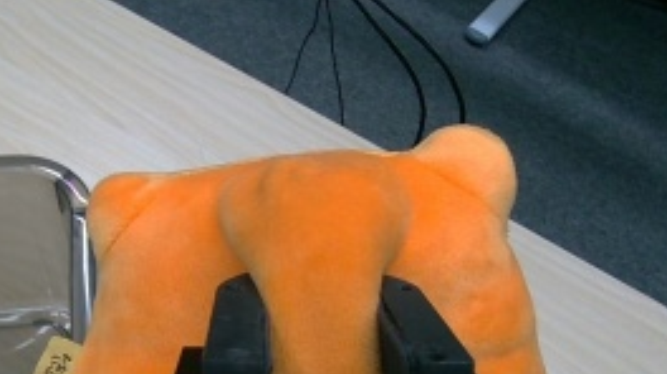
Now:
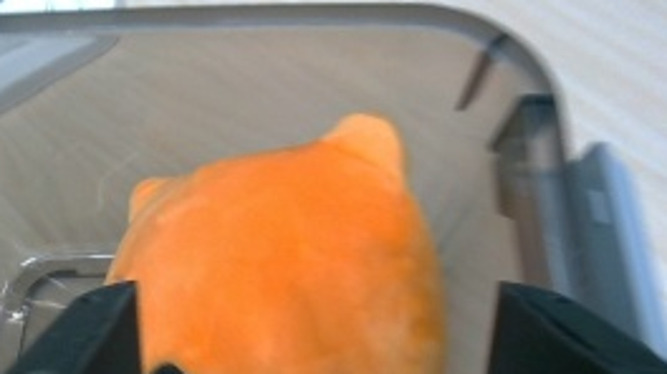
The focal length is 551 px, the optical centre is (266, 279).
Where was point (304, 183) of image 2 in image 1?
moved
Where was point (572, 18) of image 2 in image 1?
[230, 123]
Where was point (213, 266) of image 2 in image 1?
moved
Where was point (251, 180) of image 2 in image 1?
moved
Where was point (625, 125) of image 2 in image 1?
hidden
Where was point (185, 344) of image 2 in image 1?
moved
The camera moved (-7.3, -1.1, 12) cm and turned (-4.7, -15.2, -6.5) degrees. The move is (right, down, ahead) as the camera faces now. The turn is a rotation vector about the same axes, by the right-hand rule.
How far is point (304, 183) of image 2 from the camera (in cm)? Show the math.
Match in image 1: it moved, so can't triangulate
Estimated depth ~ 16.2 cm
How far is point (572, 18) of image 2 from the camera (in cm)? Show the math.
Match in image 1: (230, 123)
Lens distortion: small
Without the rotation = (230, 123) rotated by (4.7, 15.2, 6.5) degrees = (400, 74)
Parallax in x = 400 - 572 = -172 px
Pixels from centre = 400 - 266 = 134 px
Depth = (focal length * move right - pixels from centre * move ahead) / parallax = (551 * (-7.3) - 134 * 12) / (-172) = (-4022.3 - 1608) / (-172) = -5630.3 / (-172) = 32.7 cm
